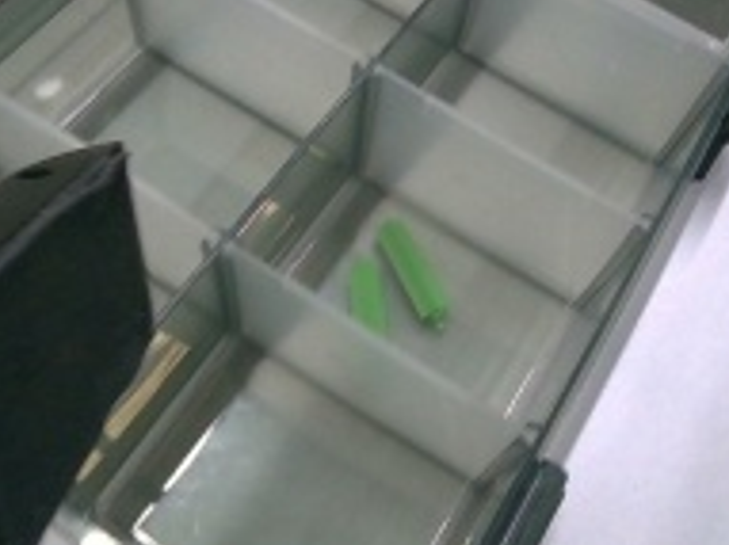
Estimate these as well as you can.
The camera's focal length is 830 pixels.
Query: how far is it the surface at <681, 257> to the box located at <421, 169>
Give it in cm. A rough figure will do.
Result: Somewhere around 7 cm.
Query: Does the box located at <421, 169> fall at a range of less than 29 cm from the camera?
Result: Yes.
Query: Please tell me the depth of the surface at <696, 253> as seen from the camera. Give it in cm. A rough figure will do.
Result: Around 20 cm.
Query: Report the depth value at the surface at <425, 337>. Give it in cm. A rough figure will do.
Result: 18 cm from the camera.
Query: depth from camera for the surface at <631, 249>
Give it in cm. A rough figure will do.
Result: That's 16 cm.
Query: How much distance separates the camera from the surface at <658, 356> in cm? A rough figure will do.
Result: 19 cm, roughly.
Query: How far back from the lens is the surface at <311, 268> in cm? A rough figure will do.
Result: It's 19 cm away.
Query: Estimate, in the real 3D scene, the distance from the surface at <425, 337> to the surface at <452, 1>. Give it in cm. A rough figure will do.
Result: Somewhere around 8 cm.
